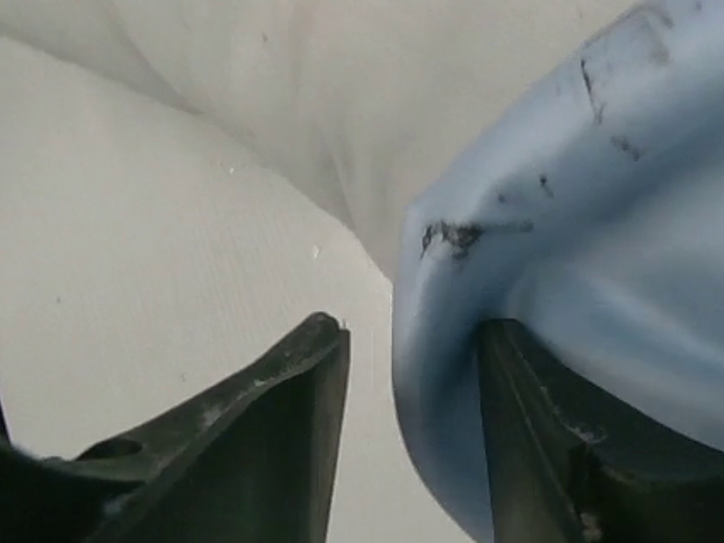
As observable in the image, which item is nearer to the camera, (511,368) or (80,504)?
(80,504)

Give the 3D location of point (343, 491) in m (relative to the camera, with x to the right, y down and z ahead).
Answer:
(-0.009, 0.108, 0.334)

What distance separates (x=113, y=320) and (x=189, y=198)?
0.292ft

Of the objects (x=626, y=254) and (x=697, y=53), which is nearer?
(x=697, y=53)

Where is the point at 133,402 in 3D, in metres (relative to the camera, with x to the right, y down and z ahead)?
(-0.129, 0.074, 0.396)

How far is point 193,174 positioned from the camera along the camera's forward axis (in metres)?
0.375

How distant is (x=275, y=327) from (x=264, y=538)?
273 millimetres

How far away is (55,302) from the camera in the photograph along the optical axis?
1.394 ft

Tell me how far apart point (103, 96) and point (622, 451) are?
399mm

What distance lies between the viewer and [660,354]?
0.137 metres

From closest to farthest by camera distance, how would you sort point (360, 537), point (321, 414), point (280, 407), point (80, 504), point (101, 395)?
point (80, 504) < point (280, 407) < point (321, 414) < point (360, 537) < point (101, 395)

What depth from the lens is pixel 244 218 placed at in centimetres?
36.0

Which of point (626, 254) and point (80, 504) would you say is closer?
point (80, 504)

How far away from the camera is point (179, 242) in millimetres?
380

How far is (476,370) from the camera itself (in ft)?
0.452

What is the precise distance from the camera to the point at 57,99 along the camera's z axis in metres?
0.424

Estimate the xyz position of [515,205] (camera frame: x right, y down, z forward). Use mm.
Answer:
(26, -11, 113)

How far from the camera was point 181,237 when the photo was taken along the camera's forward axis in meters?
0.379

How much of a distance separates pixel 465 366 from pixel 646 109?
63mm

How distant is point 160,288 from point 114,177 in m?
0.073

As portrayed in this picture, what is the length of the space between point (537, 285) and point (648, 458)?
66 millimetres

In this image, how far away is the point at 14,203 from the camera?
442 mm

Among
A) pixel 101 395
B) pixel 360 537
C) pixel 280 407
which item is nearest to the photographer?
pixel 280 407
